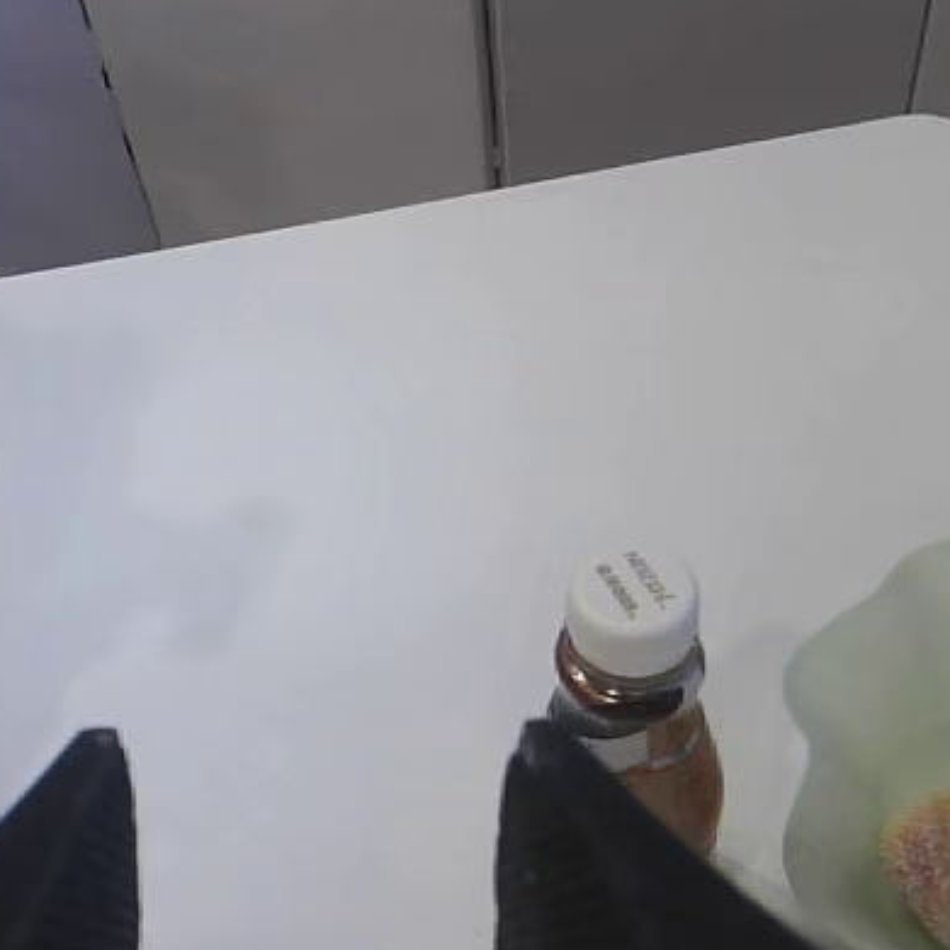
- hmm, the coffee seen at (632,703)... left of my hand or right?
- right
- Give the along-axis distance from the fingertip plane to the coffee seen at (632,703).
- 15.5 cm
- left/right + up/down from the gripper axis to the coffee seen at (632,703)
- 8.5 cm to the right, 9.8 cm down
